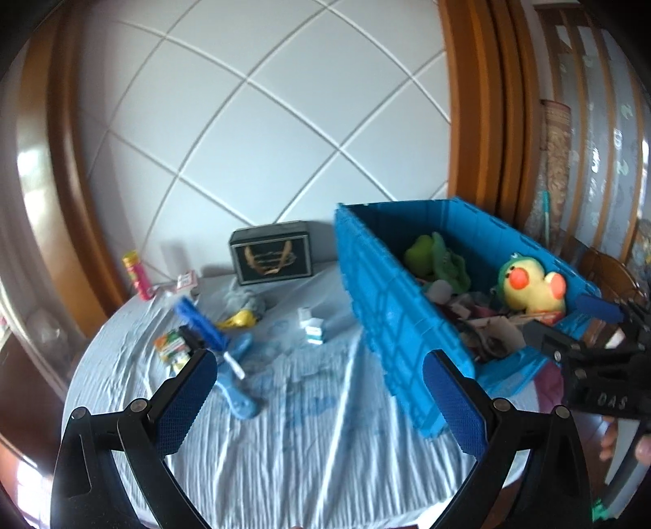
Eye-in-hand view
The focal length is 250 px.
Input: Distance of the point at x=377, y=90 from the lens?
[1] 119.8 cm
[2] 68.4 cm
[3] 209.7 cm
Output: 2
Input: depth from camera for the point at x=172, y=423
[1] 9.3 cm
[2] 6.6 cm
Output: 2
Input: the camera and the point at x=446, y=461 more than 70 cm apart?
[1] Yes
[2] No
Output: 2
